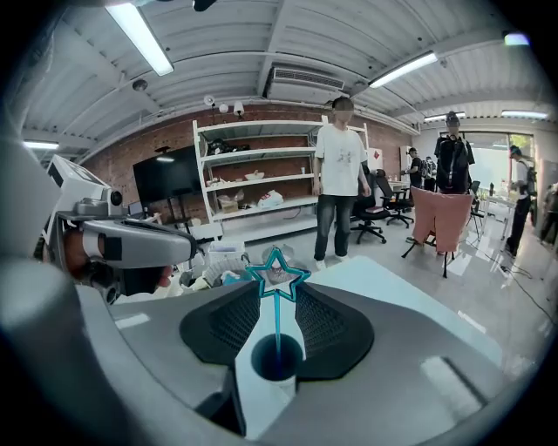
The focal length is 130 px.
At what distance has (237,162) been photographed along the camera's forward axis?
2211 millimetres

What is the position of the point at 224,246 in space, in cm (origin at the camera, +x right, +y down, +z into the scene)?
(-56.9, 27.8, 129.5)

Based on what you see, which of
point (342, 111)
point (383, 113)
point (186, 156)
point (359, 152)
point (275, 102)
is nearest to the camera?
point (342, 111)

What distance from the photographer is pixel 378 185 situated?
2163 millimetres

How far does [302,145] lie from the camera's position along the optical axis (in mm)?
2415

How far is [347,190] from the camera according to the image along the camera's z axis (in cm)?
118.2

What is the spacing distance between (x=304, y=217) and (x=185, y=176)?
2194 millimetres

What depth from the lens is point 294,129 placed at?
201.1 centimetres

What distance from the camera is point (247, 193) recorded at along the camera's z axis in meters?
2.350

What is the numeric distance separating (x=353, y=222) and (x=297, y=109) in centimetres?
257.6

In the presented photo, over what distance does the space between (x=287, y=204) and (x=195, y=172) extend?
148.7 cm

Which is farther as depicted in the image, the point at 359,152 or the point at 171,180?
the point at 171,180

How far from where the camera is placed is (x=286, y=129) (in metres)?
1.968

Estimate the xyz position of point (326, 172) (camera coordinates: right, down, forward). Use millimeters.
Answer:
(455, -457, 1191)

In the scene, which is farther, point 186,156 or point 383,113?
point 383,113

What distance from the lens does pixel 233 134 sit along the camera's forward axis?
1848mm

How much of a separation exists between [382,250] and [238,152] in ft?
7.683

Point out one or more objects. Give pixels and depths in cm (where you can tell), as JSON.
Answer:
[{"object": "star", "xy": [276, 276], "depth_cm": 121.8}, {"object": "cup", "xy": [276, 359]}]
